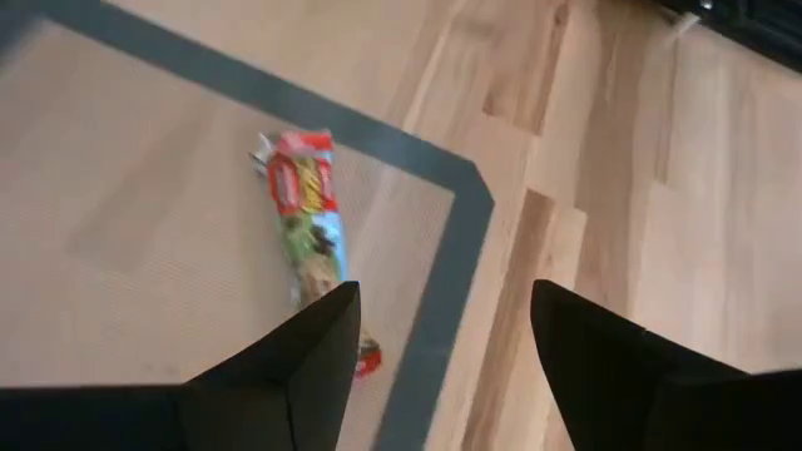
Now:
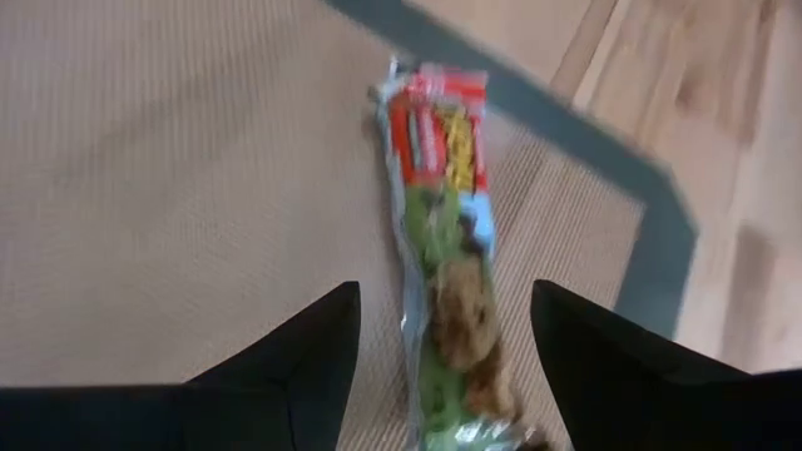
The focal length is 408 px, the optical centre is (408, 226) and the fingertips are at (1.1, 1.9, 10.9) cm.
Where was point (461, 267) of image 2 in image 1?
[313, 260]
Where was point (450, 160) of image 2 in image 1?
[306, 194]
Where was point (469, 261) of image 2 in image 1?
[318, 259]
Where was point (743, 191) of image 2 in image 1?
[531, 166]
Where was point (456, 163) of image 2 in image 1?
[310, 195]
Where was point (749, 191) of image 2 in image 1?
[536, 165]
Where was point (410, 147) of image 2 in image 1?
[279, 191]
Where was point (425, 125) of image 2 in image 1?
[287, 181]
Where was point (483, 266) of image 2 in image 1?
[330, 257]
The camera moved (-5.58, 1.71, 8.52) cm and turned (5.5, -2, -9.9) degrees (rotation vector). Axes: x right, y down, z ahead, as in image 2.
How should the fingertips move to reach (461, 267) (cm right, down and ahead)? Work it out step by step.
Match in image 1: (313, 260)
Lens distortion: small
With the camera's turn undone = (313, 260) rotated by (-5.5, 2, 9.9) degrees = (319, 283)
Parallax in x = 319 - 461 = -142 px
Pixels from centre = 319 - 408 = -89 px
Depth = (focal length × move right - pixels from centre × move ahead) / parallax = (408 × (-5.58) - (-89) × 8.52) / (-142) = (-2276.64 - (-758.28)) / (-142) = -1518.36 / (-142) = 10.7 cm
Right of the camera = (x - centre x) × depth / focal length = (461 - 408) × 10.7 / 408 = 1.4 cm
Down from the camera = (y - centre y) × depth / focal length = (267 - 226) × 10.7 / 408 = 1.1 cm
Offset = (right, down, depth) - fingertips = (1.4, 1.1, 10.7) - (1.1, 1.9, 10.9) = (0.3, -0.8, -0.2) cm
Would closing now pinch that exact spot? yes
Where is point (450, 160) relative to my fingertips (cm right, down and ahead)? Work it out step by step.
Match in image 1: (306, 194)
Lens distortion: small
With the camera's turn undone = (306, 194) rotated by (-5.5, 2, 9.9) degrees = (325, 218)
Parallax in x = 325 - 450 = -125 px
Pixels from centre = 325 - 408 = -83 px
Depth = (focal length × move right - pixels from centre × move ahead) / parallax = (408 × (-5.58) - (-83) × 8.52) / (-125) = (-2276.64 - (-707.16)) / (-125) = -1569.48 / (-125) = 12.6 cm
Right of the camera = (x - centre x) × depth / focal length = (450 - 408) × 12.6 / 408 = 1.3 cm
Down from the camera = (y - centre y) × depth / focal length = (160 - 226) × 12.6 / 408 = -2.0 cm
Offset = (right, down, depth) - fingertips = (1.3, -2.0, 12.6) - (1.1, 1.9, 10.9) = (0.2, -3.9, 1.7) cm
Would closing now pinch that exact spot? no
